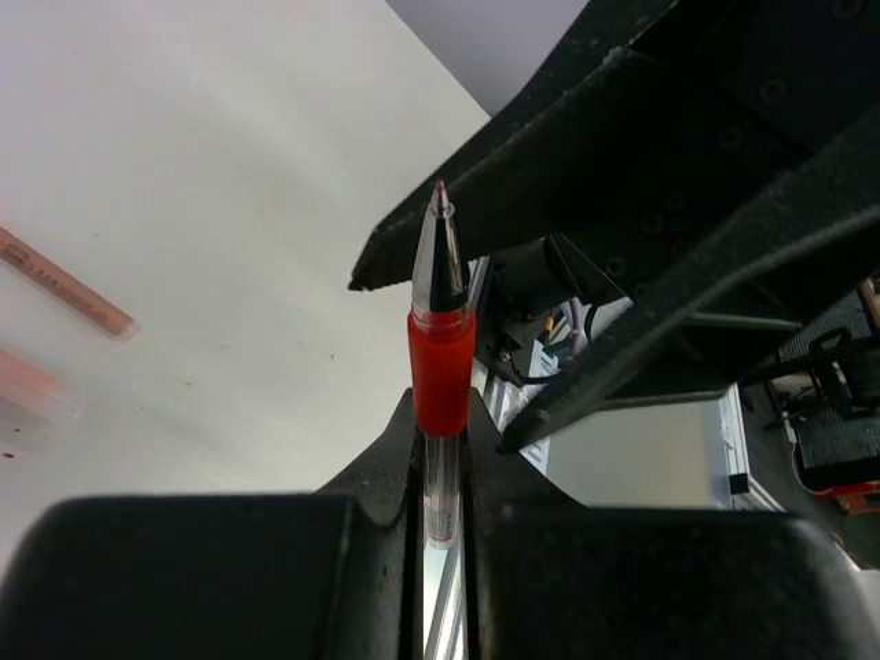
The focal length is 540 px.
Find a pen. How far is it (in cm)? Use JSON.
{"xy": [442, 323], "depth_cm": 7.7}
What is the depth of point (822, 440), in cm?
378.8
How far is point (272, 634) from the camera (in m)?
0.034
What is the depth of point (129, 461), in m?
0.260
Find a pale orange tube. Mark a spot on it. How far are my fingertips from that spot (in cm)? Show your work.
Where the fingertips would meet: at (441, 399), depth: about 14.9 cm
Pale orange tube: at (35, 391), depth: about 24.0 cm
Forward = object depth - fingertip depth = 24.0 - 14.9 = 9.1 cm
Right of the fingertips: about -18.4 cm
Down from the fingertips: about 0.8 cm
Straight-line distance = sqrt(forward^2 + right^2 + down^2) = sqrt(9.1^2 + (-18.4)^2 + 0.8^2) = 20.5 cm
